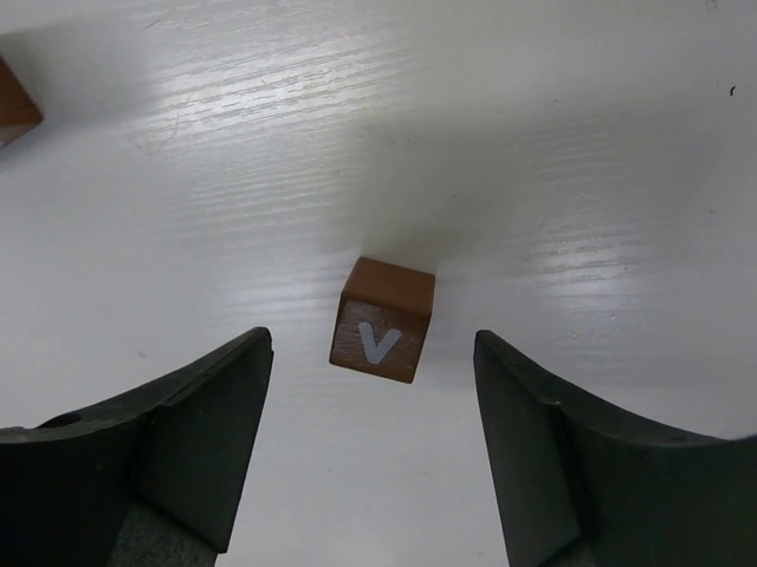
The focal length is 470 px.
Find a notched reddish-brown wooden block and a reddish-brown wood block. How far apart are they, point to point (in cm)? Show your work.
Notched reddish-brown wooden block: at (387, 300), depth ≈ 14.8 cm
Reddish-brown wood block: at (19, 112), depth ≈ 15.8 cm
Offset in the image plane ≈ 14.2 cm
Depth offset = 15.8 − 14.8 = 1.0 cm
Total distance = √(offset in the image plane² + depth offset²) = √(14.2² + 1.0²) = 14.2 cm
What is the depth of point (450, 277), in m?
0.171
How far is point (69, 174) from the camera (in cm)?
17.3
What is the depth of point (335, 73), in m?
0.146
